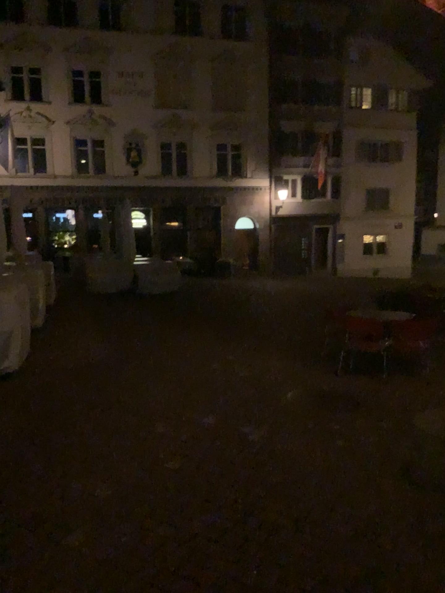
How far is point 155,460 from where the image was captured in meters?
3.42

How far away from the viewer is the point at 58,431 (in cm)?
385

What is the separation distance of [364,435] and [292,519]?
150 cm

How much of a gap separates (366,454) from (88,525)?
2105mm

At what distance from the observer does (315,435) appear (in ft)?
13.2

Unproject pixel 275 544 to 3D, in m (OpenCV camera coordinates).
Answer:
(0.28, 1.31, 2.54)

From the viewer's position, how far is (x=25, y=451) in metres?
3.46

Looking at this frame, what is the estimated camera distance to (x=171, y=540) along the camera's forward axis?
2529 mm

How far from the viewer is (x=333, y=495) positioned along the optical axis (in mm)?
3074

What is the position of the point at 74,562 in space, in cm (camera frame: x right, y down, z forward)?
(-69, 128, 232)

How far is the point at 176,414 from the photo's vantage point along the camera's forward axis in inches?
171

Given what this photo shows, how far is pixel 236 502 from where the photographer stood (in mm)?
2930

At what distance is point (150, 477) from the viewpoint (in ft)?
10.4

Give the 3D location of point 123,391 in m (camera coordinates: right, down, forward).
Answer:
(-0.97, 1.00, 4.86)
